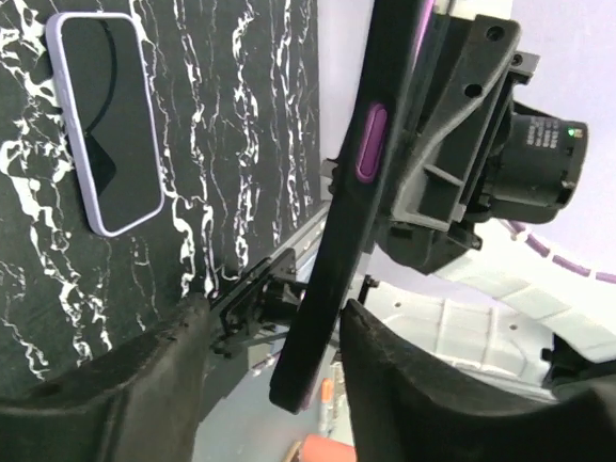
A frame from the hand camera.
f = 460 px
What's the camera's distance to the spot at pixel <551, 345> in centimetres? Tell me briefly.
Depth: 46.1 cm.

What distance separates the spot at pixel <540, 364> from the camera in centimetres? Answer in a sentence.
The camera is 45.8 cm from the spot at pixel <540, 364>.

What's the depth of the spot at pixel <76, 143> in this frame in centimetres? Answer in a sentence.
It's 29.9 cm away.

Camera-wise, the spot at pixel <267, 44> or the spot at pixel <45, 81>, which is closer? Tell me briefly.
The spot at pixel <45, 81>, by the look of it.

I'd like the distance from the camera to the spot at pixel <31, 88>. In centimetres, please. Answer in a sentence.
That's 27.3 cm.

At what distance from the camera does the spot at pixel <430, 47> appear in centimetres? Answer in a sentence.
Its depth is about 23.3 cm.

